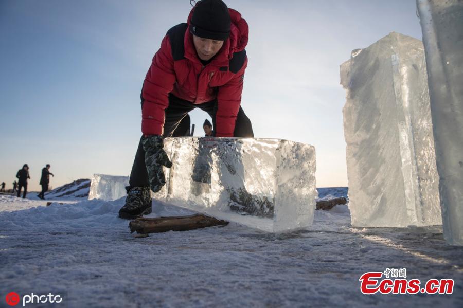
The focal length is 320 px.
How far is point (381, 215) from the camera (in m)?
1.383
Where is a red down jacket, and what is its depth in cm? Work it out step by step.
Location: (196, 76)
Edge pixels: (141, 112), (246, 43)
Size in the image = √((246 - 141)² + (112 - 43)²) = 126 px
Actual size ≈ 67.1 cm
Depth = focal length · actual size / size in the image = 320 · 67.1 / 126 = 170.4 cm
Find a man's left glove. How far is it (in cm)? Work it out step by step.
Location: (155, 161)
Edge pixels: (152, 135), (158, 191)
Size in the image = √((158 - 152)² + (191 - 135)²) = 56 px
Actual size ≈ 28.8 cm
Depth = focal length · actual size / size in the image = 320 · 28.8 / 56 = 164.6 cm
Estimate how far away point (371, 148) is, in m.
1.420
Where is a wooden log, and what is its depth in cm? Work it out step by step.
Location: (174, 223)
Edge pixels: (128, 226), (226, 221)
Size in the image = √((226 - 128)² + (226 - 221)²) = 98 px
Actual size ≈ 41.6 cm
Depth = focal length · actual size / size in the image = 320 · 41.6 / 98 = 135.8 cm
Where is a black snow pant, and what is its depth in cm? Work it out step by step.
Location: (171, 126)
Edge pixels: (125, 187), (241, 107)
Size in the image = √((241 - 125)² + (187 - 107)²) = 141 px
Actual size ≈ 88.6 cm
Depth = focal length · actual size / size in the image = 320 · 88.6 / 141 = 201.1 cm
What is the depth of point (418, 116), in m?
1.343
